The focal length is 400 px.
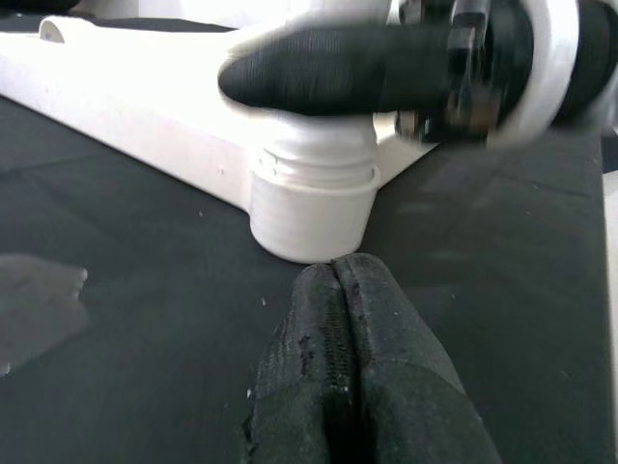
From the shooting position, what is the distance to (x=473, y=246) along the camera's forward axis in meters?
0.210

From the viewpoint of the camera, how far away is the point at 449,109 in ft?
0.385

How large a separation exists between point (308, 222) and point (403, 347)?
4.39 inches

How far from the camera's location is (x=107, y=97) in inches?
9.20

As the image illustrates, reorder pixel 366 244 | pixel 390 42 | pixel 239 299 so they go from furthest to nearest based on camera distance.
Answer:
pixel 366 244 > pixel 239 299 > pixel 390 42

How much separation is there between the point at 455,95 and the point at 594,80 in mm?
49

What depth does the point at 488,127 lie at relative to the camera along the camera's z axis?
0.127m

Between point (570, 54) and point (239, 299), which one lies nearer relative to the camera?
point (570, 54)

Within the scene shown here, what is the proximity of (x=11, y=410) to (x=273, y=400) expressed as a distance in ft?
0.304

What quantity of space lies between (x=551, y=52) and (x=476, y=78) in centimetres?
2.4

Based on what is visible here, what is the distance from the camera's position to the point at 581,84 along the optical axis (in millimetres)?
124

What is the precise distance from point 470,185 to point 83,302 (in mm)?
247

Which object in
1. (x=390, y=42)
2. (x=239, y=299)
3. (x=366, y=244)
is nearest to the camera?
(x=390, y=42)

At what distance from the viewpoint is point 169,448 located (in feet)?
0.344

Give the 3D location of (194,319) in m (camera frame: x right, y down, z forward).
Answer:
(-0.044, 0.031, 0.144)

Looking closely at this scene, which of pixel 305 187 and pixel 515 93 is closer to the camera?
pixel 515 93

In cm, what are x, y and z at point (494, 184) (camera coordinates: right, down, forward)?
(13.2, -3.7, 28.8)

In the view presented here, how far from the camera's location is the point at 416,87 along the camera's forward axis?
112mm

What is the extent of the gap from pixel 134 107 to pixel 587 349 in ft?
0.825

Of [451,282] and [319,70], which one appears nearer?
[319,70]

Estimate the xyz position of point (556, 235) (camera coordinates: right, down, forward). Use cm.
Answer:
(14.4, 0.0, 23.5)

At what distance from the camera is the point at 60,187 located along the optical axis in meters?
0.207

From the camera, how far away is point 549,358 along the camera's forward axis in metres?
0.152
